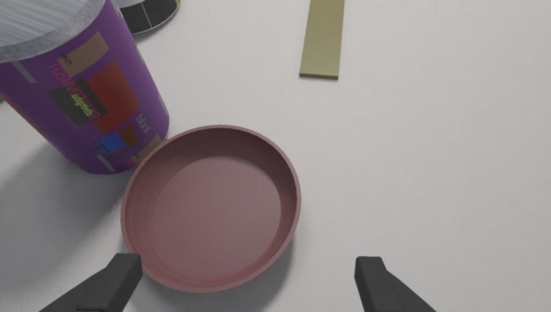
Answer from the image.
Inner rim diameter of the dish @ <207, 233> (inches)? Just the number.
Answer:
3.8
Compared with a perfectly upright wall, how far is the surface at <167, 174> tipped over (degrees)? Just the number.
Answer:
40
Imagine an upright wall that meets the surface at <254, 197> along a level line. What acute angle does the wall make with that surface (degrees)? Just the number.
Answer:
90
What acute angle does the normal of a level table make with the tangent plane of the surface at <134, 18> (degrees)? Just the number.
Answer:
0
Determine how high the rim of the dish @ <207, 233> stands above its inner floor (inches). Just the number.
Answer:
0.7
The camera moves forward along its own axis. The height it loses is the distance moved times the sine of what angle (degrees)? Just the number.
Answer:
59
